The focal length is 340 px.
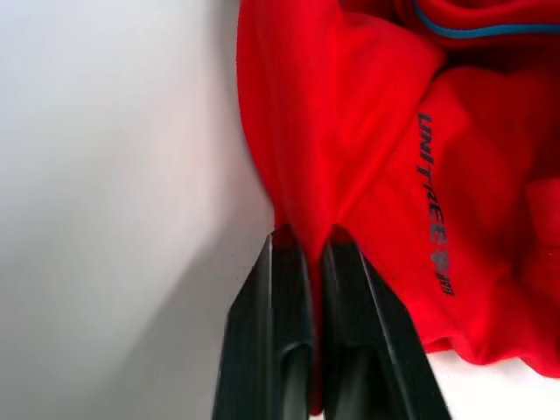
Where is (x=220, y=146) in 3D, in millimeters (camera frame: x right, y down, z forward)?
(-18, -18, 104)

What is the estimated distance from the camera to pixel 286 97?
0.091 meters

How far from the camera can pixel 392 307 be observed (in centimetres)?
6.6

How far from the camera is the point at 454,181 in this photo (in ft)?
0.426

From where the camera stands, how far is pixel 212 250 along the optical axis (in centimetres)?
9.6

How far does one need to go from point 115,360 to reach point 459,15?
0.491ft

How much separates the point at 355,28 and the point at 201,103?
58mm

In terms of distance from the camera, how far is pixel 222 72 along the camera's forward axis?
108 mm

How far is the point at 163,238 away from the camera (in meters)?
0.091

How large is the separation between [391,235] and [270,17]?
3.03 inches

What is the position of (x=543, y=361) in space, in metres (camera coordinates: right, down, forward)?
(0.090, 0.053, 0.115)

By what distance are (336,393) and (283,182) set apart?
50mm

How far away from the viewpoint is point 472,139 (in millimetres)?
134

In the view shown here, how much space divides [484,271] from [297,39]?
0.104 m

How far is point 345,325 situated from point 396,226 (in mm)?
65

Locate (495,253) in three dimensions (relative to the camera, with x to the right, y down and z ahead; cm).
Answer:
(8.2, 1.7, 12.9)

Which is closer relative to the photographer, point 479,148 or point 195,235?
point 195,235

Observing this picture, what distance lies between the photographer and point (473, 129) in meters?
0.135

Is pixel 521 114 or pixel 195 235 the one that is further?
pixel 521 114

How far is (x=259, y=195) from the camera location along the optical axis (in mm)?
107
